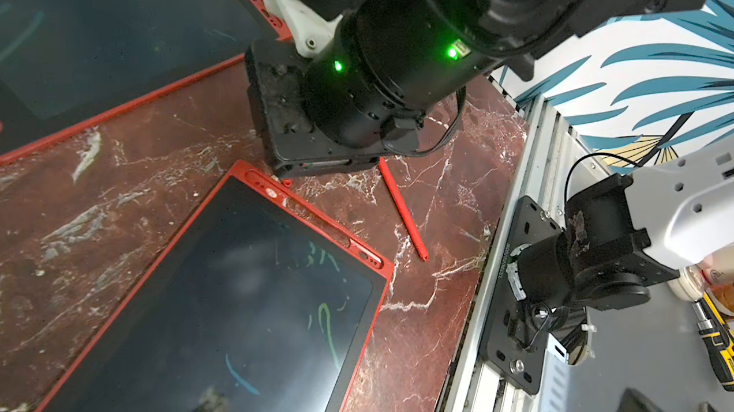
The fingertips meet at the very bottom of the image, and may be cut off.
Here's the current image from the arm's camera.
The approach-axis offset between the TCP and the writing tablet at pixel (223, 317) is 5 inches.
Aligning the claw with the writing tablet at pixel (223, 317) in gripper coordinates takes 5 inches to the left and 3 inches down.
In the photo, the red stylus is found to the left of the gripper.
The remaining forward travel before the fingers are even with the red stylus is 10 inches.
